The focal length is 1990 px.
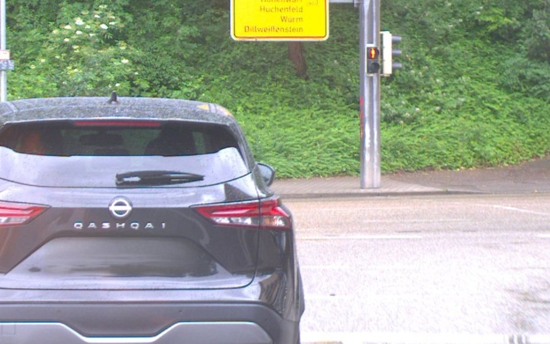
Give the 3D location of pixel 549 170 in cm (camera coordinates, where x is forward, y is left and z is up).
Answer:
(4517, -619, 3)

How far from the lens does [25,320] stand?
8.72 meters

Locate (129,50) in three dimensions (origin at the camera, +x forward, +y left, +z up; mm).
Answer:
(44149, 3243, 2693)

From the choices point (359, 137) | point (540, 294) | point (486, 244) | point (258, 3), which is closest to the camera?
point (540, 294)

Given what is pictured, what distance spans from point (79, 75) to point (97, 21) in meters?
2.30

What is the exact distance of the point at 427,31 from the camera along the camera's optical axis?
160ft

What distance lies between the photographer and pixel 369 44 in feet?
157

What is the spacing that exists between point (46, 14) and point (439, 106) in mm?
9445

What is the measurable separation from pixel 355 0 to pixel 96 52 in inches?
320

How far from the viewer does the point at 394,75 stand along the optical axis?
4708cm

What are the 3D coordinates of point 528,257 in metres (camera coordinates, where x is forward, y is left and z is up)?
(22.79, -2.89, -0.97)

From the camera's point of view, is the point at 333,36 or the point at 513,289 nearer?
the point at 513,289

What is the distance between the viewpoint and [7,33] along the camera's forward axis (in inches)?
1813

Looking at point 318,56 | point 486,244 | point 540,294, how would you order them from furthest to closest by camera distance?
point 318,56, point 486,244, point 540,294

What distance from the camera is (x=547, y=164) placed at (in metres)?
46.1

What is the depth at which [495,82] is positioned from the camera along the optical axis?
158ft

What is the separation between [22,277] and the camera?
8712mm

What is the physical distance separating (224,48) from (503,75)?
684 centimetres

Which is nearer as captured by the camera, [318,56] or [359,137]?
[359,137]

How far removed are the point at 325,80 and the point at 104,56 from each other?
5.97 metres

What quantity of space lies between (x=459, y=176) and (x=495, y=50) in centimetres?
566

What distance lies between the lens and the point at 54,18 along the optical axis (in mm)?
46322

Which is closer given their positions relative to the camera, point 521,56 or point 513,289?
point 513,289
